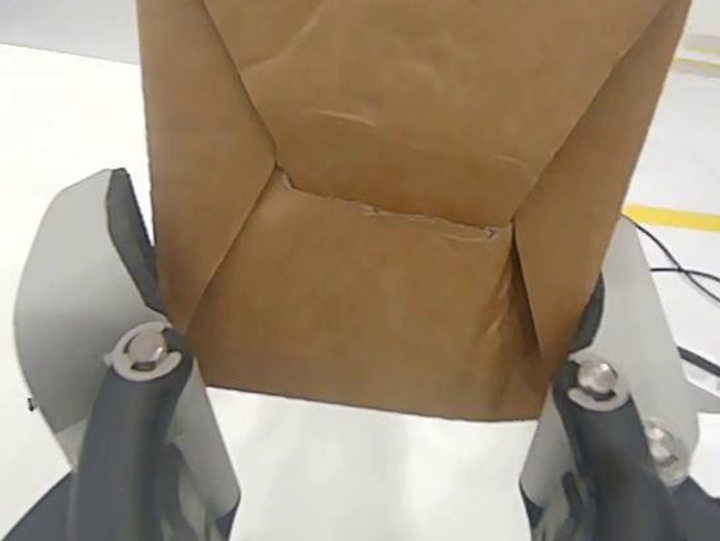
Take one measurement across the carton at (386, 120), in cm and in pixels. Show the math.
Physical size: about 7.4 cm
Edge pixels: (142, 90), (639, 153)
Apparent size = sqrt((639 - 142)^2 + (153 - 90)^2) = 501 px
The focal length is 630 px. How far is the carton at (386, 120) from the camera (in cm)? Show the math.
Distance from the camera = focal length * physical size / apparent size = 630 * 7.4 / 501 = 9.3 cm
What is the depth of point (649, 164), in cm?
214.9
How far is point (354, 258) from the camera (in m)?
0.100
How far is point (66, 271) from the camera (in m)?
0.087
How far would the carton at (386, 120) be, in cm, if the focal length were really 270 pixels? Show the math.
Distance from the camera = focal length * physical size / apparent size = 270 * 7.4 / 501 = 4.0 cm
